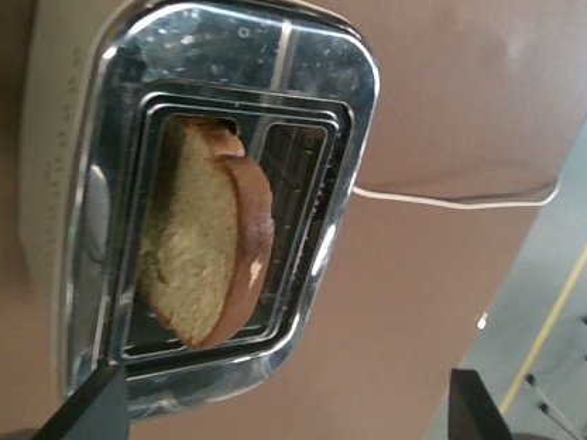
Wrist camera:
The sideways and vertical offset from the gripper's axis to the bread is 4 cm to the left and 3 cm up.
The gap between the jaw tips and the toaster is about 15 cm.
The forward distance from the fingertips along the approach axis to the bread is 9 cm.
